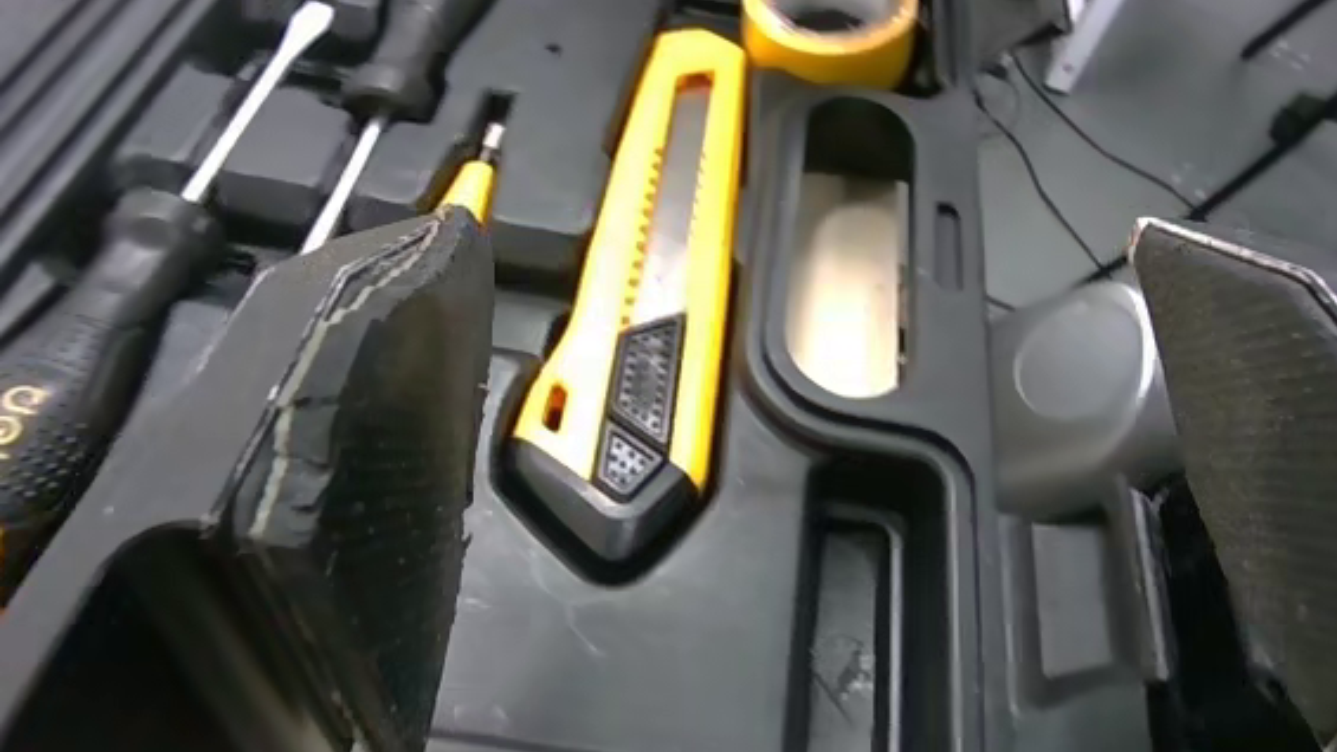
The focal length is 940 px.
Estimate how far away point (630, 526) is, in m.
0.164
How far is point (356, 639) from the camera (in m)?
0.062
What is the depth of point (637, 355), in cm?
18.4
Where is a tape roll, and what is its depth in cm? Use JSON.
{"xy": [829, 8], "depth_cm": 25.0}
